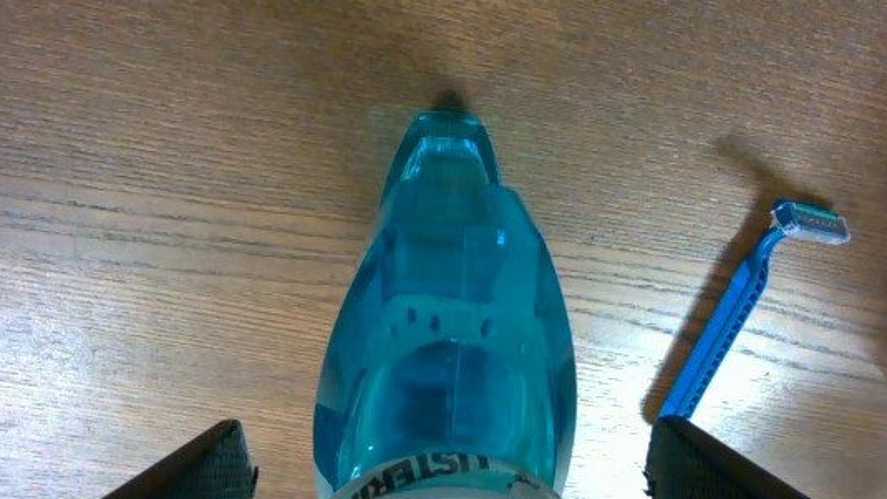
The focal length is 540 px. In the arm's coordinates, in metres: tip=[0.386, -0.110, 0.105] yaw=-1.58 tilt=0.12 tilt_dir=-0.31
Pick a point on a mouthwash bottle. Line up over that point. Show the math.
Mouthwash bottle: at (430, 494)
Spot straight below the gripper: (443, 242)
Gap right in the image ≈ -0.003 m
Gap up in the image ≈ 0.022 m (measured in the arm's xy plane; from this camera angle, the point appears below the landing spot)
Image right, in the arm's axes = (cos(yaw), sin(yaw)) = (cos(-1.58), sin(-1.58)) = (-0.009, -1.000)
Image up, in the arm's axes = (-sin(yaw), cos(yaw)) = (1.000, -0.009)
Move = gap right · image right + gap up · image up = -0.003 · (-0.009, -1.000) + 0.022 · (1.000, -0.009) = (0.022, 0.003) m
New position = tip + move = (0.386, -0.110) + (0.022, 0.003) = (0.408, -0.107) m
Length of the move = √(0.022² + 0.003²) = 0.022 m
Already lined up (within 0.02 m)? 0.022 ≥ 0.02, so no
